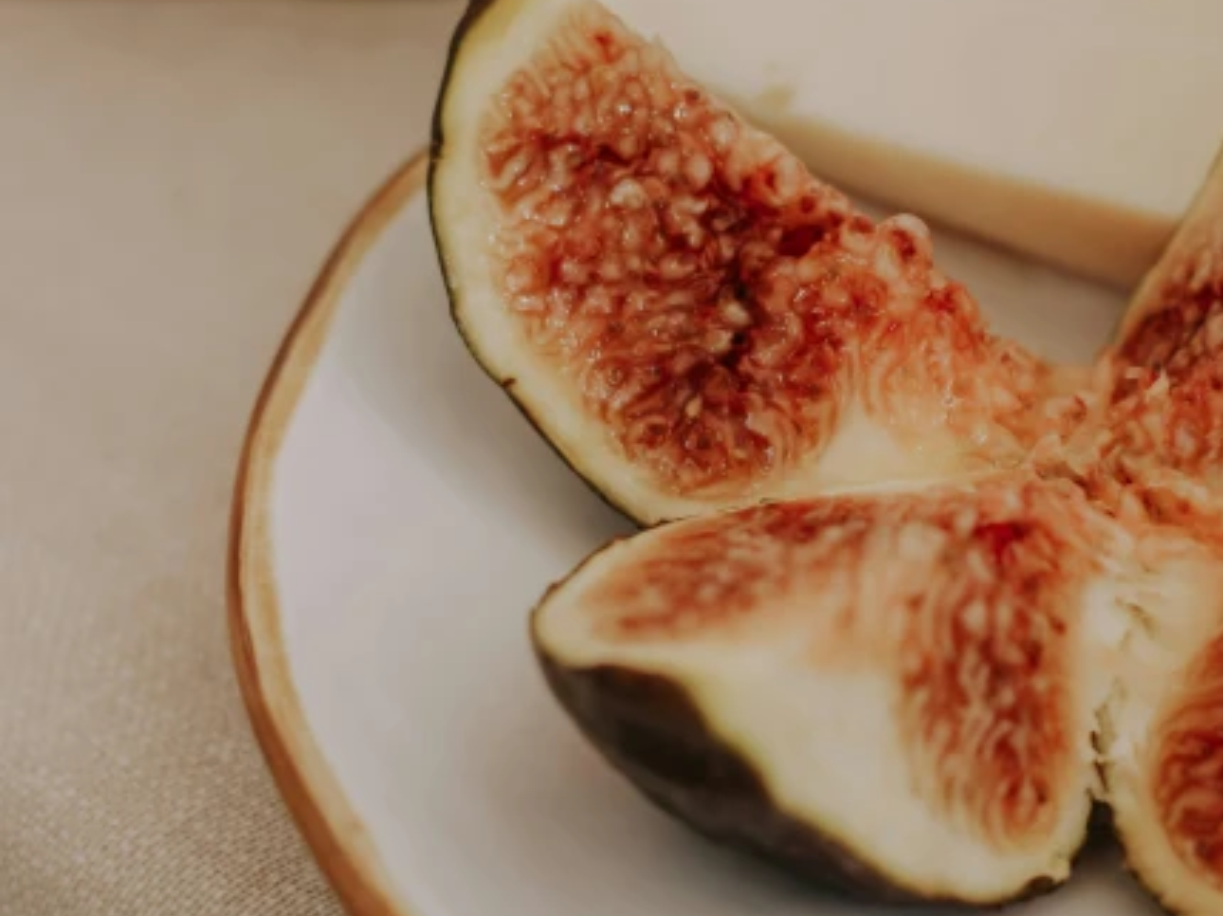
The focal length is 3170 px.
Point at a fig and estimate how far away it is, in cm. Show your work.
Location: (686, 274)
Edges: (447, 75), (959, 473)
Size in pixels = √((959 − 447)² + (473 − 75)²) = 648 px
Actual size ≈ 4.0 cm
Distance = focal length × actual size ÷ size in pixels = 3170 × 4.0 ÷ 648 = 19.6 cm
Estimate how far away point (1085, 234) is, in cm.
21.1
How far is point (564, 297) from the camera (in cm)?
19.6
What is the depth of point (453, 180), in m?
0.19
